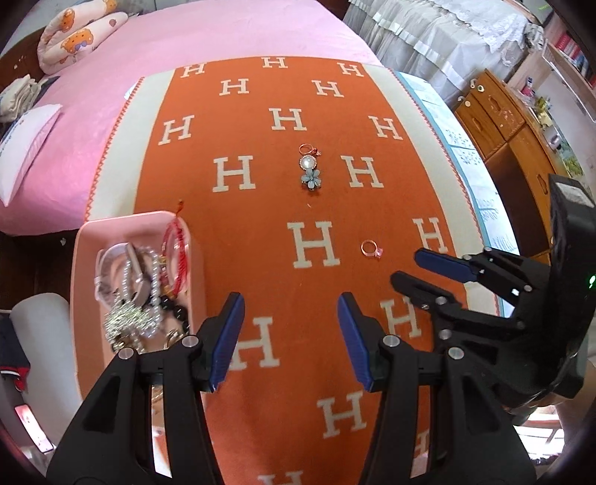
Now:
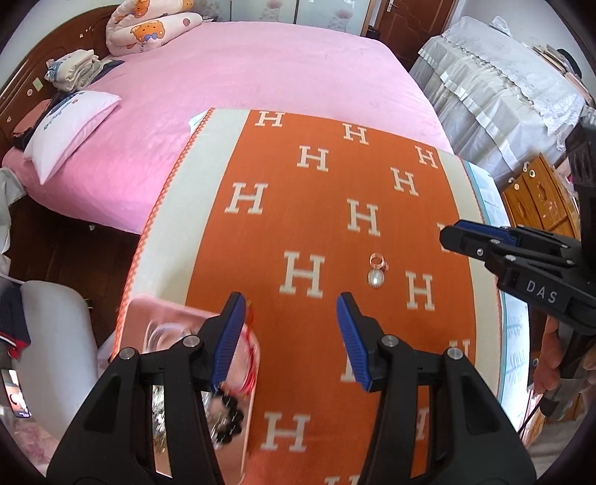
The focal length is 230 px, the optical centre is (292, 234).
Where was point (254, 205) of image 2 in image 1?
[183, 132]
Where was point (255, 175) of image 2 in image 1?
[182, 112]
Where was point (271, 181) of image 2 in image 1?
[197, 112]
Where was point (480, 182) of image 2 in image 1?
[415, 86]
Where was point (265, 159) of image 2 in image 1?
[190, 98]
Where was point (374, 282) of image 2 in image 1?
[307, 165]
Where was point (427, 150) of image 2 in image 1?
[351, 65]
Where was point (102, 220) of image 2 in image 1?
[68, 223]
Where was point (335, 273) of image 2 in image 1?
[266, 166]
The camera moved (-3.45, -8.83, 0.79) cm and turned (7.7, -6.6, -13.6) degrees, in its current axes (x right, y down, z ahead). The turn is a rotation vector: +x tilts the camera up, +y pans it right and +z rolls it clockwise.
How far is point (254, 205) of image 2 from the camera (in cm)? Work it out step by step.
Same point in image 1: (183, 132)
Lens distortion: too large to triangulate
Depth by eye ~ 28.1 cm
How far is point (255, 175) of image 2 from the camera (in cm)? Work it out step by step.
Same point in image 1: (182, 112)
Lens distortion: too large to triangulate
Depth by eye ~ 30.2 cm
